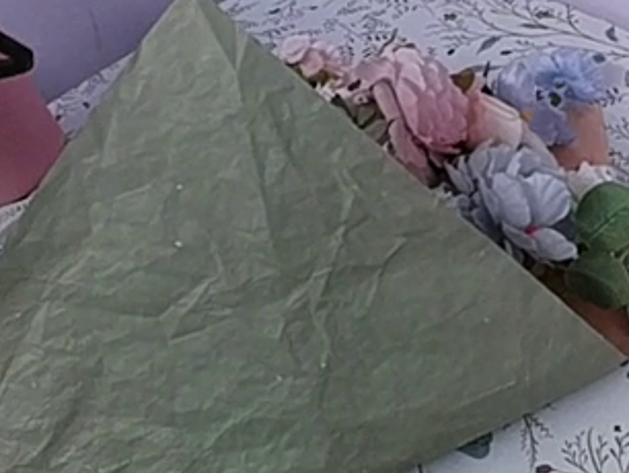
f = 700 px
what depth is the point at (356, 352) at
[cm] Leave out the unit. 31.2
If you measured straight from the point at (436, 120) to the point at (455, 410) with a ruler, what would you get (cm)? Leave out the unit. 15.3
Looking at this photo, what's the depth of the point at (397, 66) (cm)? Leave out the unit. 37.7
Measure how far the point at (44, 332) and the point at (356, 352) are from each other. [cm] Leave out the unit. 14.9
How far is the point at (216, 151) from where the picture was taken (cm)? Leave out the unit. 29.0
